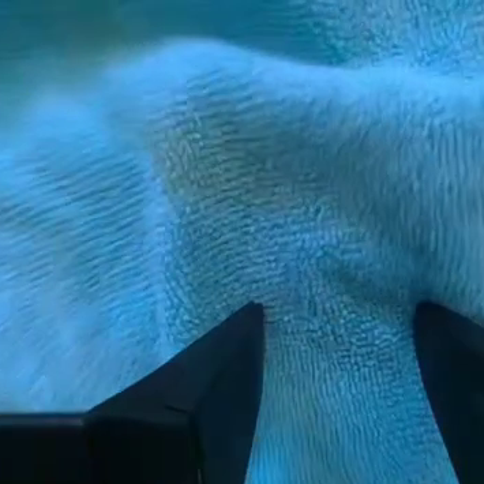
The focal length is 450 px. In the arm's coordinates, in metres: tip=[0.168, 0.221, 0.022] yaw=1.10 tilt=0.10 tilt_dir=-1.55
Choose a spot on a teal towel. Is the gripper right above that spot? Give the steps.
Teal towel: pixel (310, 205)
Spot straight below the gripper: (345, 315)
Gap right in the image: about -0.010 m
Gap up in the image: about 0.028 m
Image right, in the arm's axes = (cos(yaw), sin(yaw)) = (cos(1.10), sin(1.10)) = (0.454, 0.891)
Image up, in the arm's axes = (-sin(yaw), cos(yaw)) = (-0.891, 0.454)
Move = gap right * image right + gap up * image up = -0.010 * (0.454, 0.891) + 0.028 * (-0.891, 0.454) = (-0.029, 0.004) m
Goal = tip + move = (0.168, 0.221) + (-0.029, 0.004) = (0.139, 0.225) m
Distance to move = sqrt((-0.029)^2 + 0.004^2) = 0.029 m
Lined up (within 0.02 m)? 0.029 >= 0.02, so no
